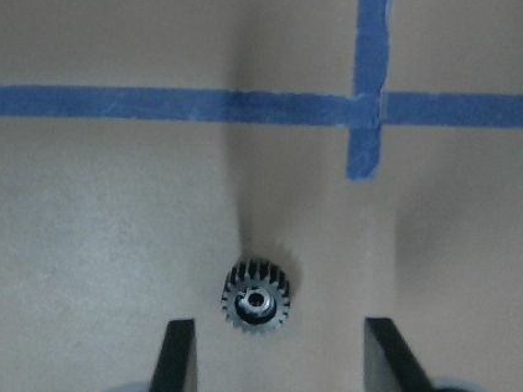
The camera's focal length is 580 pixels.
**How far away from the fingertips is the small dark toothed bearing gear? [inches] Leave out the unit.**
1.1

